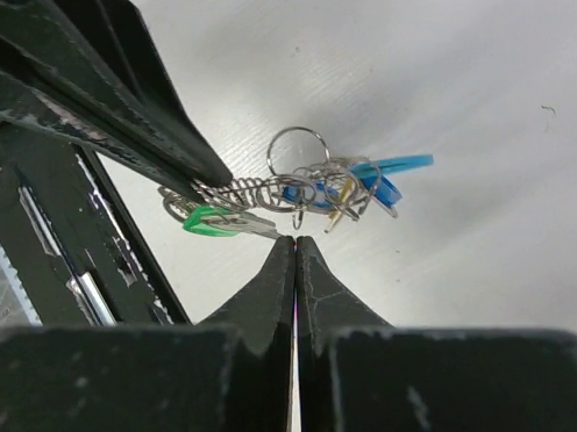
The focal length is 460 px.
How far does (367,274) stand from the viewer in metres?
0.327

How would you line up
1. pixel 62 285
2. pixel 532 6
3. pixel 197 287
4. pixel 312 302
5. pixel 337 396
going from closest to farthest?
pixel 337 396
pixel 312 302
pixel 532 6
pixel 197 287
pixel 62 285

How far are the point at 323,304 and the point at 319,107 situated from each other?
25.9 cm

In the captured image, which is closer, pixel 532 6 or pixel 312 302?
pixel 312 302

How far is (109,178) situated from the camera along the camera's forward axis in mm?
385

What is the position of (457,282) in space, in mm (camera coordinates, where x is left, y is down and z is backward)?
(-116, 46, -309)

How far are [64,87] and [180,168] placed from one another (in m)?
0.040

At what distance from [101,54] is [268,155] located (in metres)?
0.208

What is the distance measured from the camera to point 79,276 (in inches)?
15.63

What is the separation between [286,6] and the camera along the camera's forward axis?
1.082 feet

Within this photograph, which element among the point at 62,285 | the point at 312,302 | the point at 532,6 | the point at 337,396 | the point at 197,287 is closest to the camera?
the point at 337,396

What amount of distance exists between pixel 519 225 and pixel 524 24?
0.434ft

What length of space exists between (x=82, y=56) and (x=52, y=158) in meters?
0.318

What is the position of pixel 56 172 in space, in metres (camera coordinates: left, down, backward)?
(0.201, -0.038, -0.397)

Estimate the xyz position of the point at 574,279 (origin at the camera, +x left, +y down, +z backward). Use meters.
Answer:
(-0.185, 0.041, -0.288)

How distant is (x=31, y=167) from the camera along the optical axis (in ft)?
1.322

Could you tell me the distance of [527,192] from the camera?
292mm

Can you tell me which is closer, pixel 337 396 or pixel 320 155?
pixel 337 396

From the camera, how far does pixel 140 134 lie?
0.433ft

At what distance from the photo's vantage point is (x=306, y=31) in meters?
0.327

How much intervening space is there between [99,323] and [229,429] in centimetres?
39.6

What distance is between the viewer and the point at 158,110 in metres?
0.141

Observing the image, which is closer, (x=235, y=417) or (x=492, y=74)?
(x=235, y=417)
